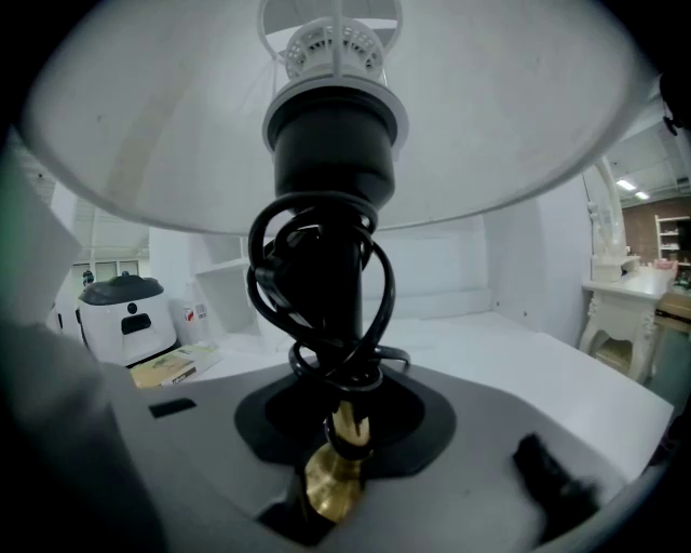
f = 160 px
The picture puts the surface at x=374, y=310 at a depth of 56 centimetres.
The surface at x=421, y=362 is at a depth of 29 centimetres.
Of the surface at x=436, y=252 and the surface at x=307, y=153, the shallower in depth is the surface at x=307, y=153.
